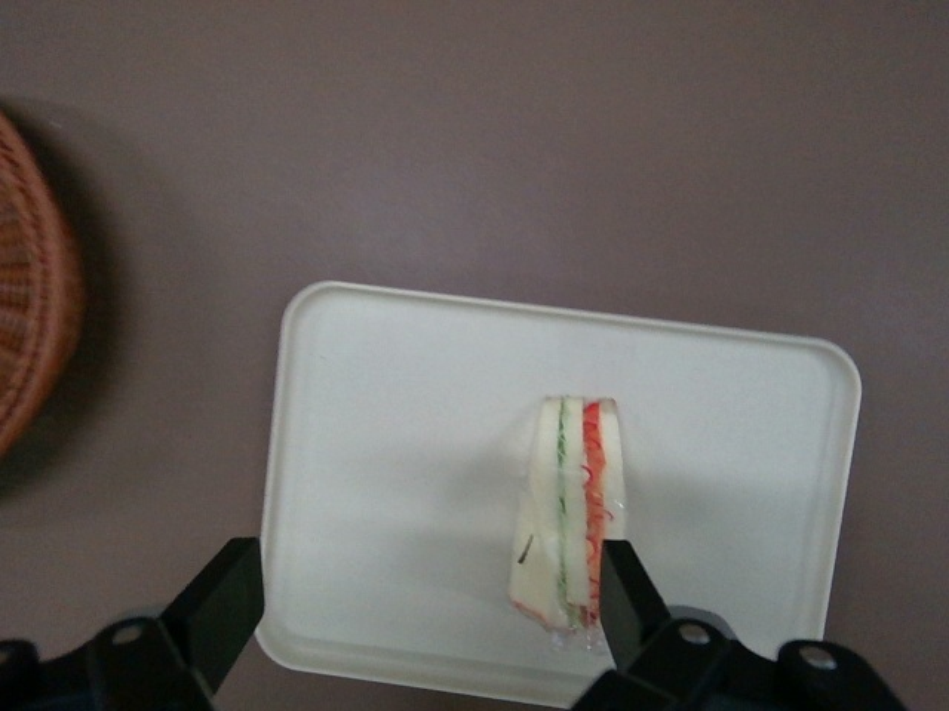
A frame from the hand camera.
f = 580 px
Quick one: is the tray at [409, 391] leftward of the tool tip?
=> Yes.
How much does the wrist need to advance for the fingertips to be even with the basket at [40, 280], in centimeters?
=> 18.8 centimeters along the approach axis.
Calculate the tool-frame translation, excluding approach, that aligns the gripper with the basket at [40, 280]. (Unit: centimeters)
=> It's 24.4 centimeters left and 7.1 centimeters up.
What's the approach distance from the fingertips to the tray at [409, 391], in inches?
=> 8.7 inches.
